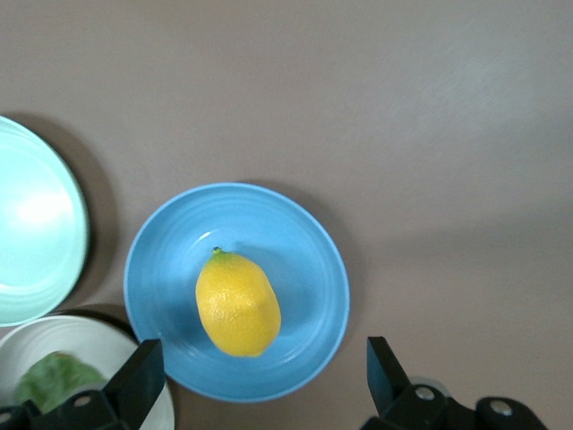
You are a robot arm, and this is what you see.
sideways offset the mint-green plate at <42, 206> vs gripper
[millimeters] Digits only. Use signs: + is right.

-218

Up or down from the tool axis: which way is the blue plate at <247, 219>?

up

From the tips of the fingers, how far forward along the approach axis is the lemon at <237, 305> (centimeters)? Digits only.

10

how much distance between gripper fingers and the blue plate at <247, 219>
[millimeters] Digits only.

151

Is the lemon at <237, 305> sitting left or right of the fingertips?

left

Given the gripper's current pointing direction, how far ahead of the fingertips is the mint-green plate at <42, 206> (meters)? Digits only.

0.17

